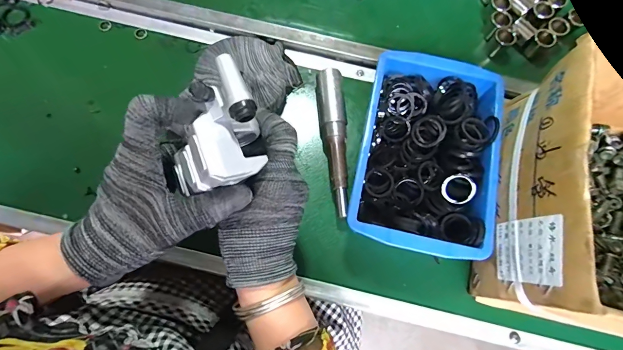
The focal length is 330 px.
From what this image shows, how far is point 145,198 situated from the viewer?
225 millimetres

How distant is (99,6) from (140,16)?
5.3 cm

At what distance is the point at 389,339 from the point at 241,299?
35.00 inches

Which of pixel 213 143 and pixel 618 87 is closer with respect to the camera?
pixel 213 143

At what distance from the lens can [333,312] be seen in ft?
1.501

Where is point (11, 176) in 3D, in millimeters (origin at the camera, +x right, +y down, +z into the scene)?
(-332, 1, 369)

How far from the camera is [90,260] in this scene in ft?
0.720

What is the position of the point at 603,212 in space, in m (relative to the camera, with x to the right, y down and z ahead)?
(0.303, 0.039, 0.345)

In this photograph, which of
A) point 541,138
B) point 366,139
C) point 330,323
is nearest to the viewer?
point 541,138

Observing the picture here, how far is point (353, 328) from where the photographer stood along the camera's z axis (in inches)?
18.86

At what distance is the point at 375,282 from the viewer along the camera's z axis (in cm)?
35.5

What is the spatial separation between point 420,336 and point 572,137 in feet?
3.013

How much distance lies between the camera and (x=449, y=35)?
1.475 feet

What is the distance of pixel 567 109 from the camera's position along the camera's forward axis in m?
0.260

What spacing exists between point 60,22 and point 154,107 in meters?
0.327

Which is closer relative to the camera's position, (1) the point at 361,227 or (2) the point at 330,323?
(1) the point at 361,227

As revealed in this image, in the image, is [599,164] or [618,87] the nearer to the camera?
[618,87]

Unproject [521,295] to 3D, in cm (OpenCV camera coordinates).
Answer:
(17.7, 10.2, 28.0)

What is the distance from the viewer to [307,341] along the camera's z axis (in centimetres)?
24.7

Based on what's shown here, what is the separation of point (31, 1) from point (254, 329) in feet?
1.615

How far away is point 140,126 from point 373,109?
221mm

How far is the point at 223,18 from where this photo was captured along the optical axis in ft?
1.365

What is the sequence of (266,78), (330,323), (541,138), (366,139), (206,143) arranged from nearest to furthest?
(206,143) → (541,138) → (366,139) → (266,78) → (330,323)
